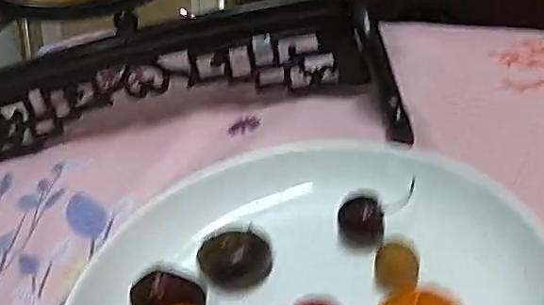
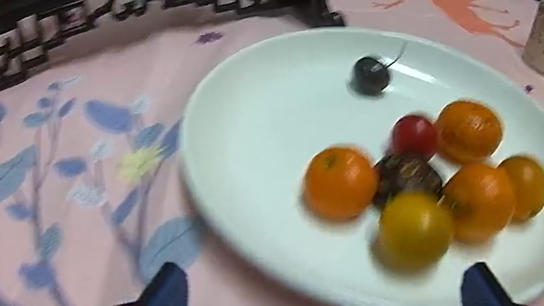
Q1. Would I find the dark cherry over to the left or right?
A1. right

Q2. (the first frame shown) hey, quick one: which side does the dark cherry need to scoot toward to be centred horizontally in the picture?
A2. left

